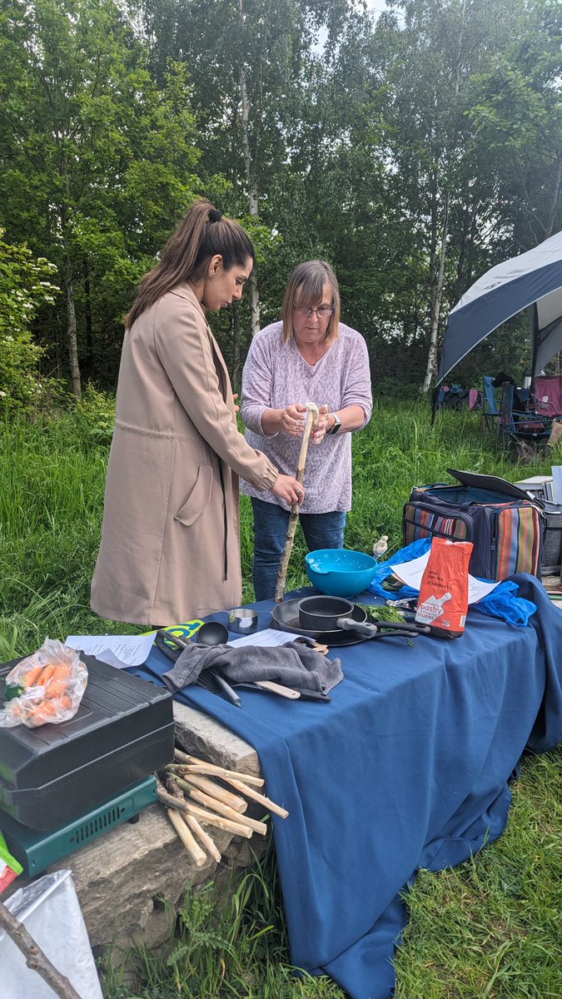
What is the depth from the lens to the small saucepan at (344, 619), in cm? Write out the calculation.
Edge pixels: (298, 610), (429, 626)
Physical span parallel to the image plane ≈ 36.2 cm
Apparent span = √((429 - 298)² + (626 - 610)²) = 132 px
Focal length ≈ 610 px
Distance from the camera = focal length · physical span / apparent span = 610 · 36.2 / 132 = 167.3 cm
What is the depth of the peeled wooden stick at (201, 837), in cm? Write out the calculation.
Edge pixels: (185, 813), (220, 859)
Physical span parallel to the image plane ≈ 10.5 cm
Apparent span = √((220 - 185)² + (859 - 813)²) = 58 px
Distance from the camera = focal length · physical span / apparent span = 610 · 10.5 / 58 = 110.4 cm
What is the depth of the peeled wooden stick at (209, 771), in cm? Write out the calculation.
Edge pixels: (174, 757), (262, 787)
Physical span parallel to the image plane ≈ 18.2 cm
Apparent span = √((262 - 174)² + (787 - 757)²) = 93 px
Distance from the camera = focal length · physical span / apparent span = 610 · 18.2 / 93 = 119.4 cm
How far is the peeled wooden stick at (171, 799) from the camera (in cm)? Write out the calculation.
Edge pixels: (157, 793), (187, 810)
Physical span parallel to the image plane ≈ 6.6 cm
Apparent span = √((187 - 157)² + (810 - 793)²) = 34 px
Distance from the camera = focal length · physical span / apparent span = 610 · 6.6 / 34 = 118.4 cm
